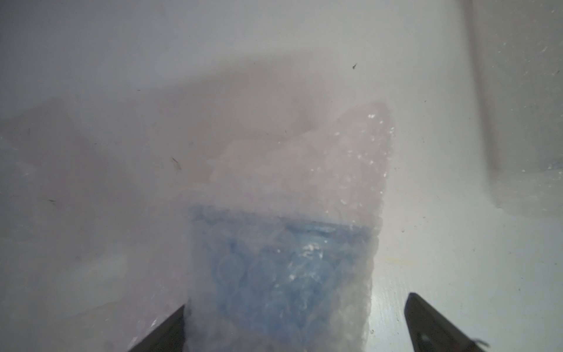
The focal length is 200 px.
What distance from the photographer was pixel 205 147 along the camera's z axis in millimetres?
153

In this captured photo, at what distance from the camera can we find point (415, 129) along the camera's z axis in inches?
7.58

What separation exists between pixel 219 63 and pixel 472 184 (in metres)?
0.273

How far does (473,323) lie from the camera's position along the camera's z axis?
215 mm

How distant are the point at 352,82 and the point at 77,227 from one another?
0.237 meters

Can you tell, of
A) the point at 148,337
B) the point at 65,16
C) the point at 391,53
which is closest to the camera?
the point at 148,337

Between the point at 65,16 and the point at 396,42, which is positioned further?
the point at 396,42

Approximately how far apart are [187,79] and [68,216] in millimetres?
121

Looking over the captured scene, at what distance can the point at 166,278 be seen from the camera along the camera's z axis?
0.136 metres

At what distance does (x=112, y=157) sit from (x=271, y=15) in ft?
0.539

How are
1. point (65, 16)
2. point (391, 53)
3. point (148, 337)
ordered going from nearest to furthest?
point (148, 337), point (65, 16), point (391, 53)

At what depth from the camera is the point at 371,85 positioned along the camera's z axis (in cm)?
18.5

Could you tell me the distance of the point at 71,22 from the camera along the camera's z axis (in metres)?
0.139

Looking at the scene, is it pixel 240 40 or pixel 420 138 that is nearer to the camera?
pixel 240 40

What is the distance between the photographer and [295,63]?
172mm

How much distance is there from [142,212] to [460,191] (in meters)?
0.294

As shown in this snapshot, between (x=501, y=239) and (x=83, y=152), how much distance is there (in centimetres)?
40.0

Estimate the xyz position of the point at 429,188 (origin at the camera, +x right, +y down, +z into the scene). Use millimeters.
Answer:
(139, 6, 197)

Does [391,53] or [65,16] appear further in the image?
[391,53]

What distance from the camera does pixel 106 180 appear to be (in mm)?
138

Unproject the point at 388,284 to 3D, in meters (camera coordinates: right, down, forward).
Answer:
(0.094, 0.091, 0.187)

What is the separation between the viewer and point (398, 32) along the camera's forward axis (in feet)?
0.646

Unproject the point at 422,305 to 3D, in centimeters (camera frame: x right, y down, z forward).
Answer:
(5.4, 4.7, 8.0)
